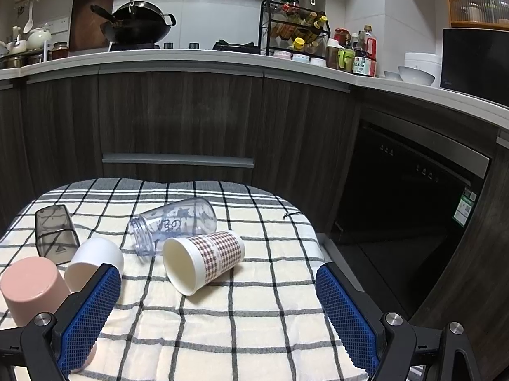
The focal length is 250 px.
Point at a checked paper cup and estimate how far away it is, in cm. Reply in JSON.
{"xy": [202, 258], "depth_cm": 28.3}
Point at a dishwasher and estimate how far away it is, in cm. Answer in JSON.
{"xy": [412, 192], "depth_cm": 58.6}
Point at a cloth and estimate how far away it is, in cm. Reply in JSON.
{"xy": [214, 365], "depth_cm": 21.2}
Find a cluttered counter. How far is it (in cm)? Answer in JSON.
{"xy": [173, 54], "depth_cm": 74.0}
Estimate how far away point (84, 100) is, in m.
0.803
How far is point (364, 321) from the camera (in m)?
0.067
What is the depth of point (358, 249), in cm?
87.8
